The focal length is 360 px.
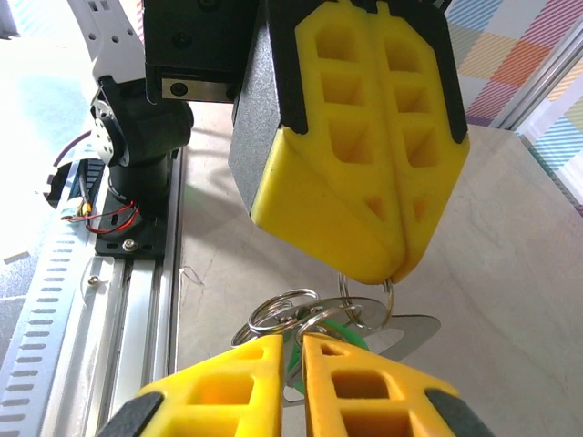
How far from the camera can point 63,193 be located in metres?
0.408

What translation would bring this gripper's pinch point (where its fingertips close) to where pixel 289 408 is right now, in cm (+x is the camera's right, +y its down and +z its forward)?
(0.0, 13.9, 23.6)

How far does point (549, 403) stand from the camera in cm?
39.8

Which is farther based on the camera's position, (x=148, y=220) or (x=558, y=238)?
(x=558, y=238)

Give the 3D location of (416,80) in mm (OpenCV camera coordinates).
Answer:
(31, -34, 86)

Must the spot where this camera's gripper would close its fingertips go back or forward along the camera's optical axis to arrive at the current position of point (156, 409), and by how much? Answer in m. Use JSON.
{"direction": "back", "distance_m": 0.033}

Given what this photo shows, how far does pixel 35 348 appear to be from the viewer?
30.6 cm

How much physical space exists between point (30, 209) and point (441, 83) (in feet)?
1.424

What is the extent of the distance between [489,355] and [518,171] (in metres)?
0.439

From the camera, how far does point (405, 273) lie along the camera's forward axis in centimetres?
7.9

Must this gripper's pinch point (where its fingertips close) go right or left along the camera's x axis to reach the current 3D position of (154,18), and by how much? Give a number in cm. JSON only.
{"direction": "left", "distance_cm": 3.7}

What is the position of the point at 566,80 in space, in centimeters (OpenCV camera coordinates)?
(57.4, -28.7, 73.1)

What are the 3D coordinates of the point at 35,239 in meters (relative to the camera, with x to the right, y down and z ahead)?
(-0.260, 0.021, 0.365)

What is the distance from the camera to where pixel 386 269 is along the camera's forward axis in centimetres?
7.7

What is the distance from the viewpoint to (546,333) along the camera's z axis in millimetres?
459

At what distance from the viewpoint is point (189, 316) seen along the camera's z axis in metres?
0.357

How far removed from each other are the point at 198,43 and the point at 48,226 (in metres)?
0.362

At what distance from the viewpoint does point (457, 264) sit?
0.496 m

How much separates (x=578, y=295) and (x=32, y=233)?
71.7 cm

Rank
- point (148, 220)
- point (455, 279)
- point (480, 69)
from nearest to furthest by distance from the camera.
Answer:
point (148, 220) < point (455, 279) < point (480, 69)

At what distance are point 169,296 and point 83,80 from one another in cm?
22.2

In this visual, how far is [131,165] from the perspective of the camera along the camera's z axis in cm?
34.7

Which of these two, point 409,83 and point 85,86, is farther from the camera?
point 85,86

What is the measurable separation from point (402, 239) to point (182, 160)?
0.450 meters

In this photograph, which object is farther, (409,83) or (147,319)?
(147,319)

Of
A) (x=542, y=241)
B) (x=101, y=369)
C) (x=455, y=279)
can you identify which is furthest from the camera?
(x=542, y=241)

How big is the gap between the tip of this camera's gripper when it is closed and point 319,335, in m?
0.010
